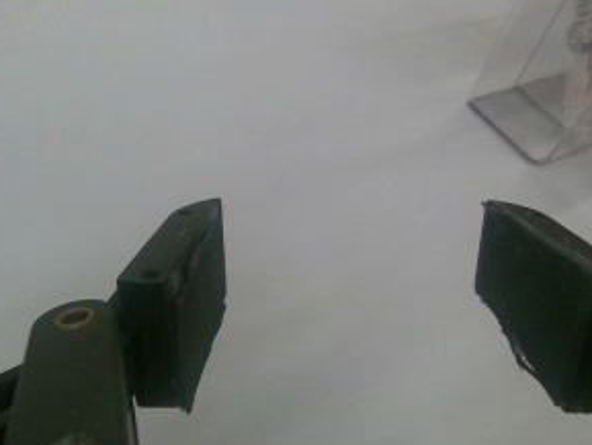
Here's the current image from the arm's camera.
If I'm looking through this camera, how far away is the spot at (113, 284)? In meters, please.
0.164 m.

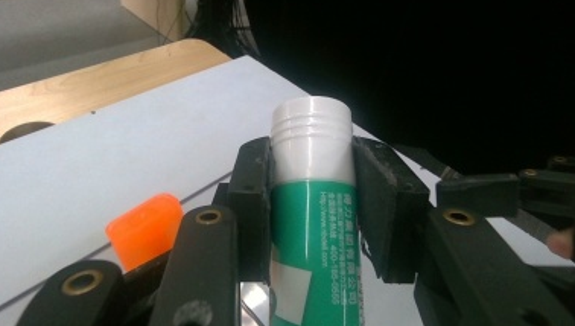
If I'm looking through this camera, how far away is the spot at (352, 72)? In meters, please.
1.067 m.

